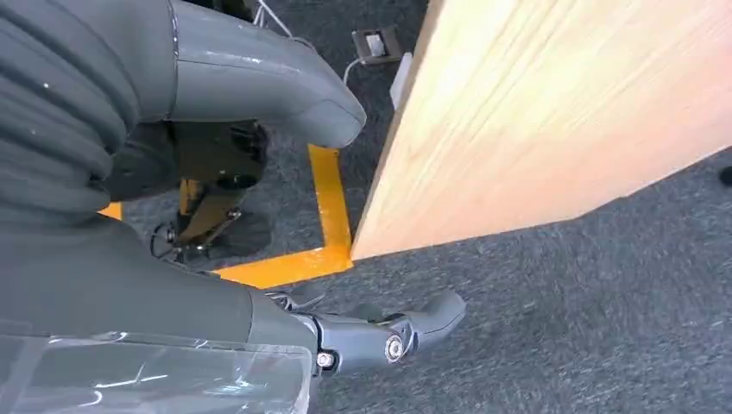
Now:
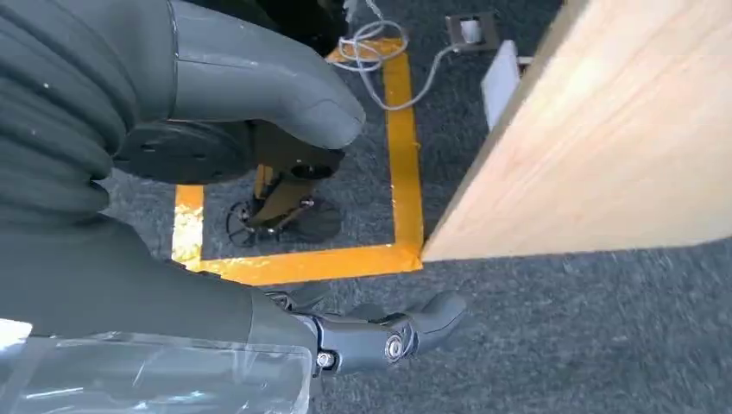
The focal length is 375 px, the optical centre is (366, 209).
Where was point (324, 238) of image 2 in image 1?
[256, 249]
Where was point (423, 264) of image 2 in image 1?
[353, 263]
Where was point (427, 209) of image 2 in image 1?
[352, 211]
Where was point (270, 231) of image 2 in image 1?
[199, 248]
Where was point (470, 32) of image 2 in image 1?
[374, 45]
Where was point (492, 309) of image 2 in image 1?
[420, 295]
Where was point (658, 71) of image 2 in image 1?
[500, 75]
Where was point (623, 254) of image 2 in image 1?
[524, 231]
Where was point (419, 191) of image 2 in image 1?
[343, 195]
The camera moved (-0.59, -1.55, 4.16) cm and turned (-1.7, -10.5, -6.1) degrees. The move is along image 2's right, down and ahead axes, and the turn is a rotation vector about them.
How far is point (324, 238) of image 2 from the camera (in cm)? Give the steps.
In image 1: (256, 249)
Lens distortion: small
Without the rotation = (256, 249) rotated by (1.7, 10.5, 6.1) degrees = (325, 229)
Disparity in y = 229 - 238 = -9 px, too small to triangulate
Depth ≈ 75.4 cm
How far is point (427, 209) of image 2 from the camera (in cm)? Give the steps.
In image 1: (352, 211)
Lens distortion: small
Without the rotation = (352, 211) rotated by (1.7, 10.5, 6.1) degrees = (421, 202)
Disparity in y = 202 - 209 = -7 px, too small to triangulate
Depth ≈ 78.7 cm
